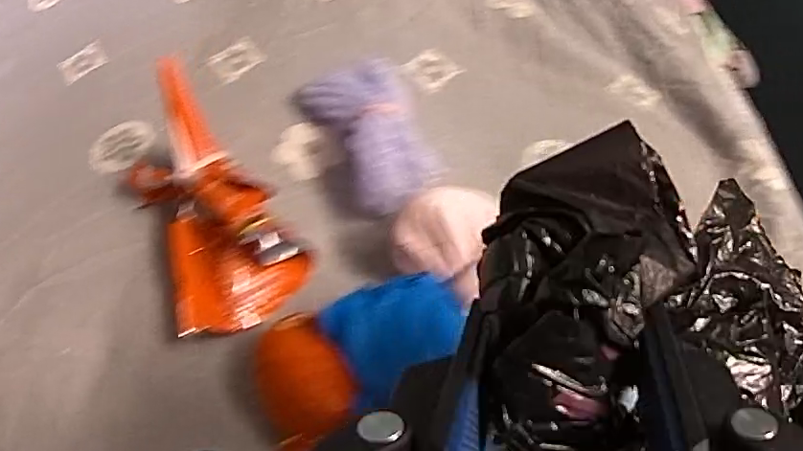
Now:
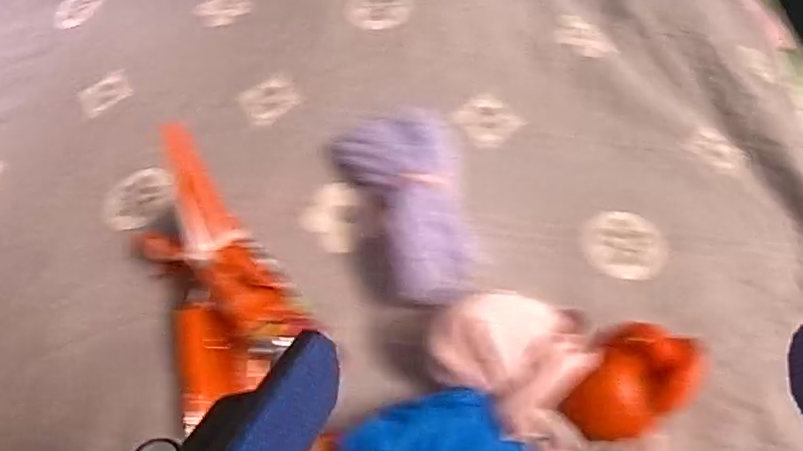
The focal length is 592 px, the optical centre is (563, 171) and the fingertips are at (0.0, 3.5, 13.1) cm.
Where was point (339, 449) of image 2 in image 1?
[319, 326]
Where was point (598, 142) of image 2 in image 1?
[529, 86]
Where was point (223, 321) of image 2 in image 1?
[207, 228]
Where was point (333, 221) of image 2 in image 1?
[300, 155]
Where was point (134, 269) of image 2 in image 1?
[121, 203]
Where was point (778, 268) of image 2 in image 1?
[696, 183]
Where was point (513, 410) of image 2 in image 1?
[468, 286]
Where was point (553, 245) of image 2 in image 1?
[494, 166]
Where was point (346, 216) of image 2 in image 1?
[311, 149]
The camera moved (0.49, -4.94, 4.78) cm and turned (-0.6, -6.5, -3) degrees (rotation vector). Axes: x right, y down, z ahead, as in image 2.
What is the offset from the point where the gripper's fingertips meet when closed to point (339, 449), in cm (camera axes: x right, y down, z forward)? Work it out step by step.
In image 1: (319, 326)
Lens distortion: too large to triangulate
Depth ≈ 20.0 cm
Right of the camera ≈ -8.7 cm
Down from the camera ≈ 10.8 cm
From the fingertips = (right, down, depth) - fingertips = (-8.7, 10.8, 20.0) - (0.0, 3.5, 13.1) = (-8.7, 7.3, 6.9) cm
Is that point where the fingertips would close? no
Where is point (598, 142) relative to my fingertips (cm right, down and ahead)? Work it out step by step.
In image 1: (529, 86)
Lens distortion: small
With the camera's turn undone = (529, 86) rotated by (0.6, 6.5, 3) degrees = (601, 80)
Parallax in y = 80 - 142 = -62 px
Pixels from centre = 80 - 171 = -91 px
Depth = (focal length · move down - pixels from centre · move ahead) / parallax = (592 · (-4.94) - (-91) · 4.78) / (-62) = (-2924.48 - (-434.98)) / (-62) = -2489.5 / (-62) = 40.2 cm
Right of the camera = (x - centre x) · depth / focal length = (598 - 563) · 40.2 / 592 = 2.4 cm
Down from the camera = (y - centre y) · depth / focal length = (142 - 171) · 40.2 / 592 = -2.0 cm
From the fingertips = (right, down, depth) - fingertips = (2.4, -2.0, 40.2) - (0.0, 3.5, 13.1) = (2.4, -5.5, 27.1) cm
Is that point where the fingertips would close? no
